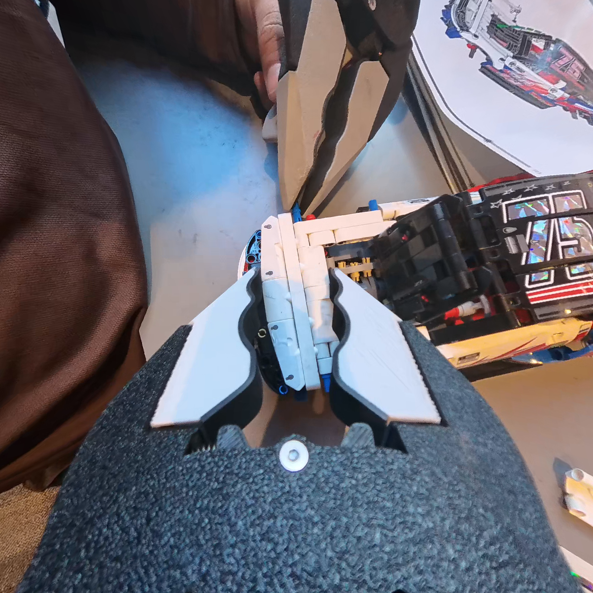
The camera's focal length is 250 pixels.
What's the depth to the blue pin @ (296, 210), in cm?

15.4 centimetres

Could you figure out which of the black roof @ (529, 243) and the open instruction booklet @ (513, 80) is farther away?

The open instruction booklet

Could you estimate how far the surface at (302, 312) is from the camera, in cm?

14.0 centimetres

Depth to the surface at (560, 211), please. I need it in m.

0.129 metres

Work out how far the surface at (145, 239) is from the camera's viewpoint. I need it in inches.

7.9 inches

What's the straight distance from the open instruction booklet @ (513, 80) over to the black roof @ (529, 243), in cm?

18.4 centimetres

